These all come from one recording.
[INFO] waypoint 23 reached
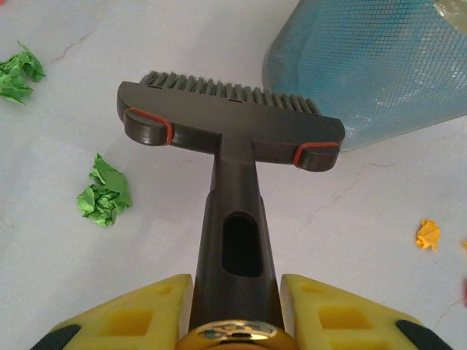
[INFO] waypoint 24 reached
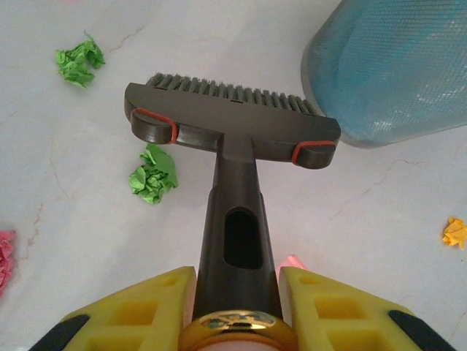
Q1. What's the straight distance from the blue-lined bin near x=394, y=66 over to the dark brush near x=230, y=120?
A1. 8.2in

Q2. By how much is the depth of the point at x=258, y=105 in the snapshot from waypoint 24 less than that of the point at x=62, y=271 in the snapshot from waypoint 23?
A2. 4.1in

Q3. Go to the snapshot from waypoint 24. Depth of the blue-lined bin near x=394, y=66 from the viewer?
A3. 11.0in

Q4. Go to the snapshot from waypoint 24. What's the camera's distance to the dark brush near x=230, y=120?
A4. 6.7in

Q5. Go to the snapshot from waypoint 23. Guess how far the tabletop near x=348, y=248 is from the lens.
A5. 16.9in

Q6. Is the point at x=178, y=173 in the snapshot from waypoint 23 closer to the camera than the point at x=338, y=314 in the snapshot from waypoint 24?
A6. No

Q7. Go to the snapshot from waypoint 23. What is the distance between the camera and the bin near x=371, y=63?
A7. 10.6in

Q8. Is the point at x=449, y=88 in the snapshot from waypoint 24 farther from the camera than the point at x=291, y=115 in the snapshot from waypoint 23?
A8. Yes

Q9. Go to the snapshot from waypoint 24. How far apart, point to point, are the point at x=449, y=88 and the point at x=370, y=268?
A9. 10.3in

